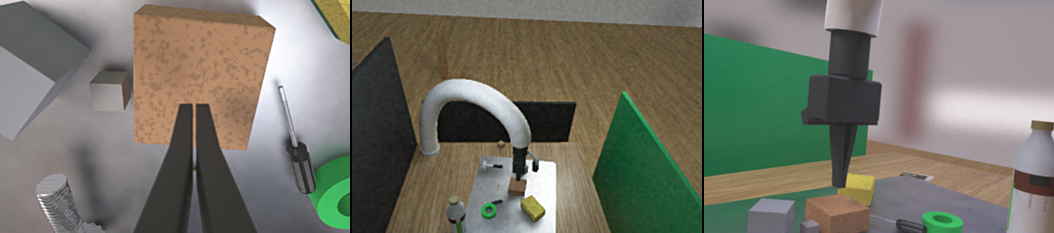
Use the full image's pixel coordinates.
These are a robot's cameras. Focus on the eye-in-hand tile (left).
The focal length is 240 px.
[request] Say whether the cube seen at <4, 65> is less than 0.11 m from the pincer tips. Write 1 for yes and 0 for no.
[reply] 1
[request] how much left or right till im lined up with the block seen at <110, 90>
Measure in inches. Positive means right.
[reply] -2.0
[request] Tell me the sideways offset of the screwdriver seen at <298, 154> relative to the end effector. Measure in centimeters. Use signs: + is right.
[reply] 7.4
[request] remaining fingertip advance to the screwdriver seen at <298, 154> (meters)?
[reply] 0.046
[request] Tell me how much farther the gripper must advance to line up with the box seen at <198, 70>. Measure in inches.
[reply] 1.1
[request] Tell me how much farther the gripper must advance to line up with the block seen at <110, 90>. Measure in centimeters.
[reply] 4.1
